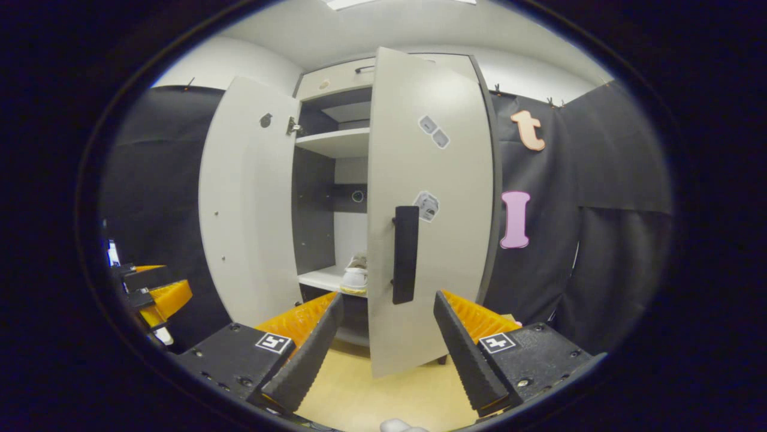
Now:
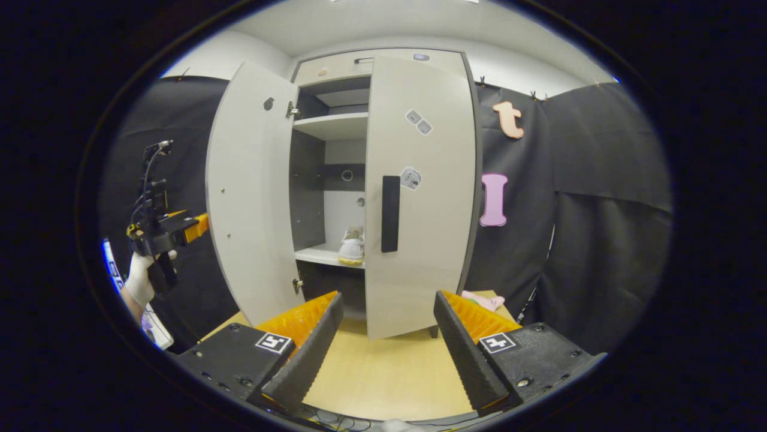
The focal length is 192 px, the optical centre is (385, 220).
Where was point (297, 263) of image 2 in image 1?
[301, 286]
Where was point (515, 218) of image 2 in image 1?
[538, 238]
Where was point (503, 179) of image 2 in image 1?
[525, 196]
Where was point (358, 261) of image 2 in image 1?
[361, 290]
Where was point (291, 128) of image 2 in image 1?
[293, 145]
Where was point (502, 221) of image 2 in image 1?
[524, 242]
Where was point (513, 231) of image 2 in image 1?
[535, 251]
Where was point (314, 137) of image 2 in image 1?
[322, 155]
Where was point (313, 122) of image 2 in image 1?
[318, 139]
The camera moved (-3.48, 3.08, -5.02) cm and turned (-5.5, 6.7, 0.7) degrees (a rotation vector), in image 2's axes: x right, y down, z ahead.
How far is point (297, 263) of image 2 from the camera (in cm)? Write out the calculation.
In image 1: (301, 286)
Lens distortion: too large to triangulate
Depth by eye ≈ 54.2 cm
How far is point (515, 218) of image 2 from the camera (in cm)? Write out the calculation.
In image 1: (538, 238)
Lens distortion: too large to triangulate
Depth by eye ≈ 92.3 cm
